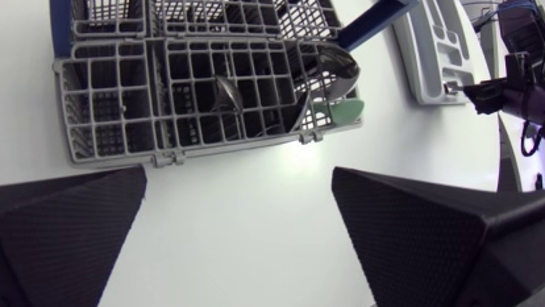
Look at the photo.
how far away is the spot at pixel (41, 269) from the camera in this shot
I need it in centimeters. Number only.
4.6

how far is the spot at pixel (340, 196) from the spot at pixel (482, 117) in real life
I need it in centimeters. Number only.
78.7

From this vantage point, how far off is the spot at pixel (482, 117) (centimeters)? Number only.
66.5

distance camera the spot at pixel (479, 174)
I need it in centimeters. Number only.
61.5

